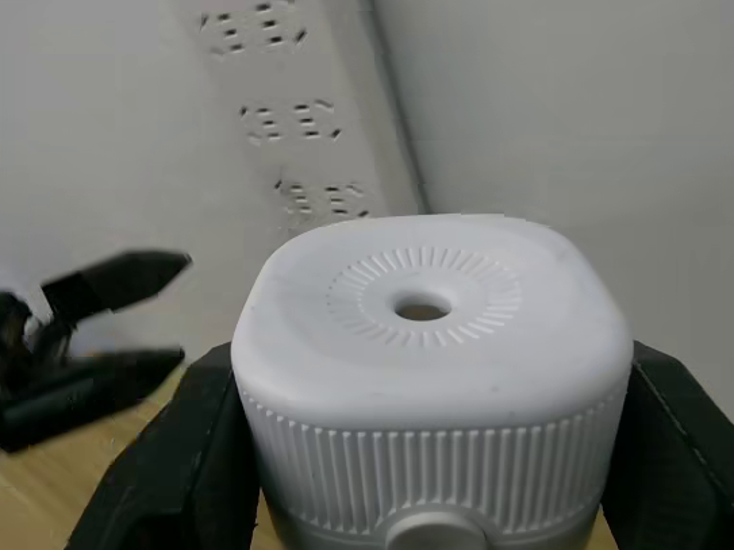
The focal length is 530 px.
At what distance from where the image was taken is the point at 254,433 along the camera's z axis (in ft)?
0.23

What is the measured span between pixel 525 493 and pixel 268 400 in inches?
1.33

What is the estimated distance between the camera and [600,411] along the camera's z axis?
63mm

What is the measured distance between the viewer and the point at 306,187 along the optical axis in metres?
0.29

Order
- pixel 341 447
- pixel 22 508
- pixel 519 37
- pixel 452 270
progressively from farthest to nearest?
1. pixel 22 508
2. pixel 519 37
3. pixel 452 270
4. pixel 341 447

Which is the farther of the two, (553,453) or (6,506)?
(6,506)

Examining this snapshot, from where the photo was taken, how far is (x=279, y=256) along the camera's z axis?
96 mm

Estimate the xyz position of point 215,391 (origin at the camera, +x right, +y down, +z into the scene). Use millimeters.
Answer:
(-21, 16, 74)

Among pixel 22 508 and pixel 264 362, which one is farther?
pixel 22 508

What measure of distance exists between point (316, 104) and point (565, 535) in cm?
22.1

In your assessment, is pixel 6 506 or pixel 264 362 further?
pixel 6 506

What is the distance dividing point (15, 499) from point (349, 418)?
59.8 centimetres

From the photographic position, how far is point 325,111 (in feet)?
0.83

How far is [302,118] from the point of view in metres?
0.26

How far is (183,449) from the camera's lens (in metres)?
0.06

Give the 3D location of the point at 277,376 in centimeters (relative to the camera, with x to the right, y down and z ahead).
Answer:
(-1.1, 1.2, 6.5)

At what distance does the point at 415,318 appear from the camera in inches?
3.49

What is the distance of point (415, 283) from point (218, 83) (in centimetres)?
22.1

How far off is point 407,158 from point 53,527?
45.8cm

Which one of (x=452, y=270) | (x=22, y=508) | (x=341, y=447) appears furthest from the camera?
(x=22, y=508)

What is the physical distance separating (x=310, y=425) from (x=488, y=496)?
0.92 inches

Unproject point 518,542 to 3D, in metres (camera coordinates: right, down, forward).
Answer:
(0.020, 0.035, 0.067)

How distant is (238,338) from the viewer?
2.89 inches
